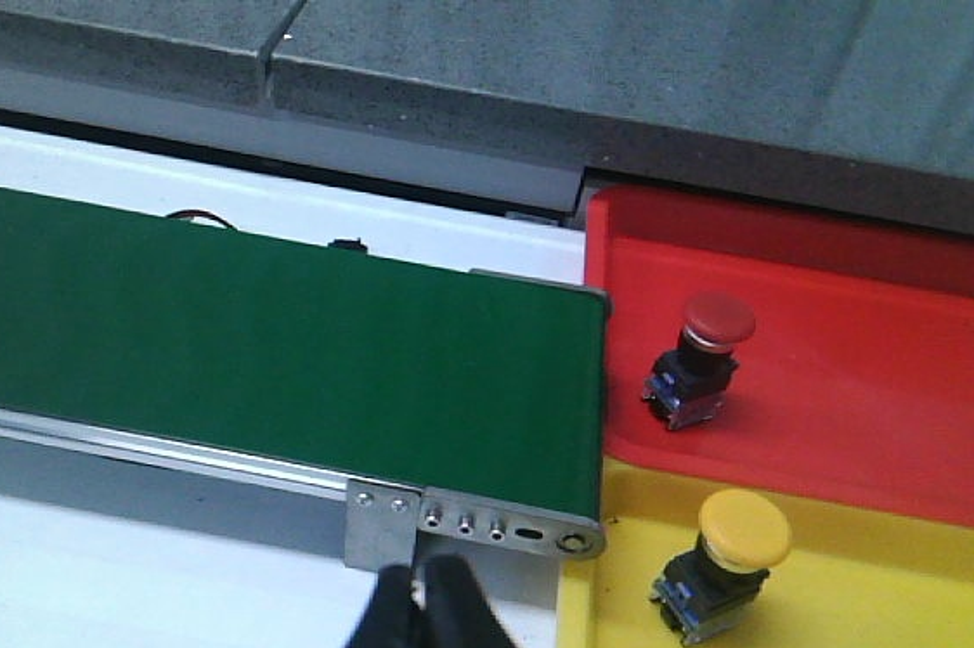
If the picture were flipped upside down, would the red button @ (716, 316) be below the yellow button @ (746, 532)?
yes
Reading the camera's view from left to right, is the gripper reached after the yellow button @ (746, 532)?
no
